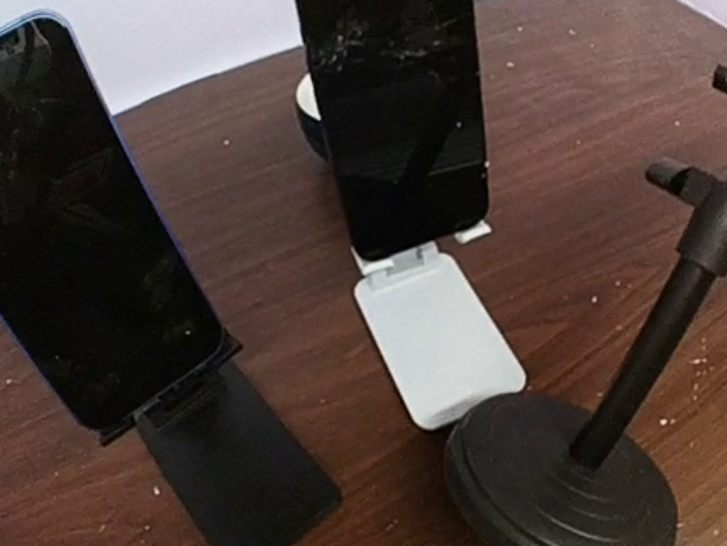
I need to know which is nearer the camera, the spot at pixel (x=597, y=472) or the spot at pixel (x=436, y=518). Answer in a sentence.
The spot at pixel (x=597, y=472) is closest.
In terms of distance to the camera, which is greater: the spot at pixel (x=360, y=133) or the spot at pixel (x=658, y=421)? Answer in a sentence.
The spot at pixel (x=658, y=421) is the farther one.
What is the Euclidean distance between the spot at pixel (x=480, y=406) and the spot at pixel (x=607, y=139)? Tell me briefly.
Looks like 29.4 cm.
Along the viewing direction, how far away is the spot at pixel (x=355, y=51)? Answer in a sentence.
It's roughly 21.1 cm from the lens.
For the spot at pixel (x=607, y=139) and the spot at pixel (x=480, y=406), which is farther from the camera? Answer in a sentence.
The spot at pixel (x=607, y=139) sits farther back.
